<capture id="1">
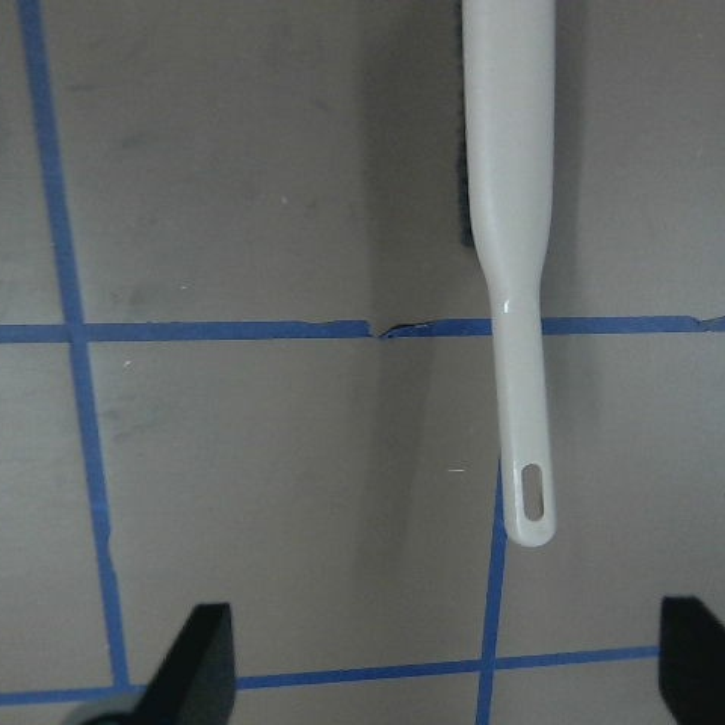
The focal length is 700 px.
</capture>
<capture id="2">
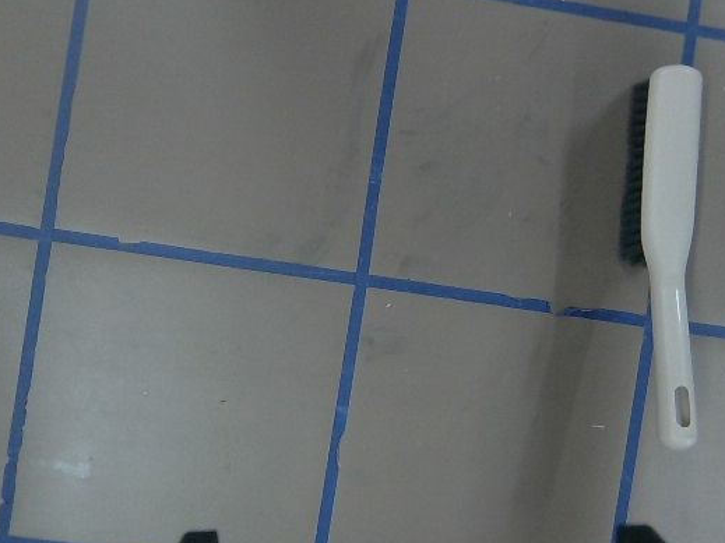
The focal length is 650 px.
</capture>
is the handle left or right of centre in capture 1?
right
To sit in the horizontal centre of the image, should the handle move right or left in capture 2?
left
